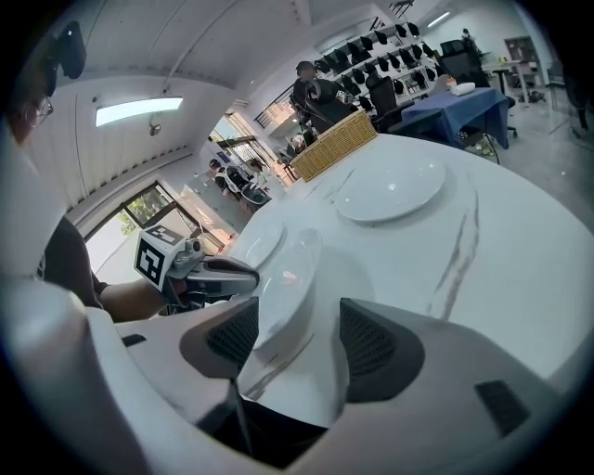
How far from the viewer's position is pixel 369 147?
346 mm

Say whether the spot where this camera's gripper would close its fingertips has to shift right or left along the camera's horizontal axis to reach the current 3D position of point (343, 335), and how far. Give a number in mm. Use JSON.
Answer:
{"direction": "right", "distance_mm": 38}

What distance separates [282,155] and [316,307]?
3.62 meters

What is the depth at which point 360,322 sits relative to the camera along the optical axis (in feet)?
0.22

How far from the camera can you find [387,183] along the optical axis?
183 millimetres

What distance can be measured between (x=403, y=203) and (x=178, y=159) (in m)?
4.17

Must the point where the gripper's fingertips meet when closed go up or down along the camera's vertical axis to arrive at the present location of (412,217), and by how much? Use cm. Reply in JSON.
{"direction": "up", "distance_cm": 6.7}

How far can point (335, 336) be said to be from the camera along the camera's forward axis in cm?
9.6

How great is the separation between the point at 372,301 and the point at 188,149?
14.678ft

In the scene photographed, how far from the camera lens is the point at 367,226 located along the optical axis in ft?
0.52

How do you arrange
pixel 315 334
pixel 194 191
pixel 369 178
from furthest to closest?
pixel 194 191 → pixel 369 178 → pixel 315 334

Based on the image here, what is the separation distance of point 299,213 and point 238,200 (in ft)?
8.98

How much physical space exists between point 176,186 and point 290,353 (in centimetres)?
361.8

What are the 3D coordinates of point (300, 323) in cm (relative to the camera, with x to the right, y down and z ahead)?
(0.1, 9.1, 12.5)

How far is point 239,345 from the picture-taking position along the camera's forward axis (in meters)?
0.06

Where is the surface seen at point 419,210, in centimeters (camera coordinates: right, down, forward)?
(12.3, -2.2, 11.8)

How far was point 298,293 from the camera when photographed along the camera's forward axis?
6.11 inches

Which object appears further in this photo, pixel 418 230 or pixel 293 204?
pixel 293 204

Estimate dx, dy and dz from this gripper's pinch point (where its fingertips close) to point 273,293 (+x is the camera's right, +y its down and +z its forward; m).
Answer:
(-0.029, 0.033, 0.076)

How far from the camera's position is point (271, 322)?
0.15 metres

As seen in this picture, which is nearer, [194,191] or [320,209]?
[320,209]

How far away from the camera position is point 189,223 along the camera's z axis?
2603 millimetres

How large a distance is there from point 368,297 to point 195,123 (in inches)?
157.01

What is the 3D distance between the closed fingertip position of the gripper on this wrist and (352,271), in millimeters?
65

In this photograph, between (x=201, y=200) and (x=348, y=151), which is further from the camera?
(x=201, y=200)

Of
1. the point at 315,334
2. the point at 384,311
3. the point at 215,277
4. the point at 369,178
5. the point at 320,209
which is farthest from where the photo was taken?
the point at 320,209

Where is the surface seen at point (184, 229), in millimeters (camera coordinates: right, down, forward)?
(-2448, -42, 2485)
